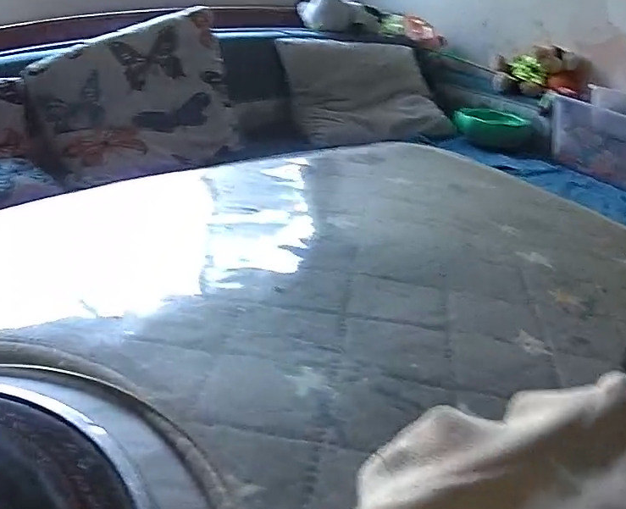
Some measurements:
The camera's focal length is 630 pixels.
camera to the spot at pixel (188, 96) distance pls 187 centimetres or so.
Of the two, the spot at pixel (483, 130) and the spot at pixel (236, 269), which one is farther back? Looks like the spot at pixel (483, 130).
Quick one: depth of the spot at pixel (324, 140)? Estimated at 209 centimetres.
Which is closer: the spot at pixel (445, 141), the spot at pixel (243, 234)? I'd say the spot at pixel (243, 234).
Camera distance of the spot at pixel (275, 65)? I'd say 216 centimetres.
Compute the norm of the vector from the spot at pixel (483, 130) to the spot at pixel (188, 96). About 99 centimetres apart.
